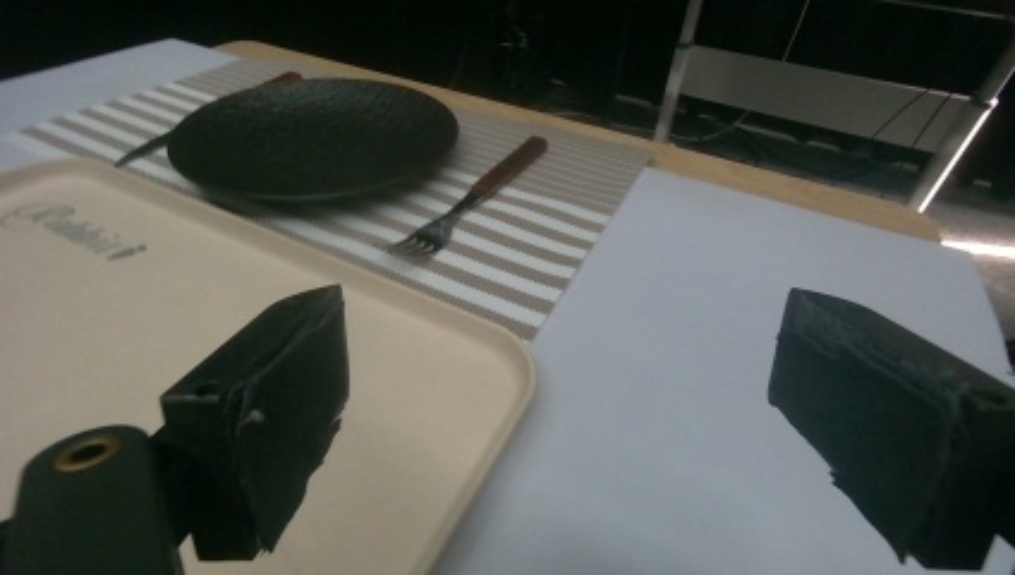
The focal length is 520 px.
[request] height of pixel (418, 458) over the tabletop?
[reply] ~0 mm
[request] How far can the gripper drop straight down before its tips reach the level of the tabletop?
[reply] ~119 mm
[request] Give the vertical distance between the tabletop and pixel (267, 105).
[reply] ~15 mm
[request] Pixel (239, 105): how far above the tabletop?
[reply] ~18 mm
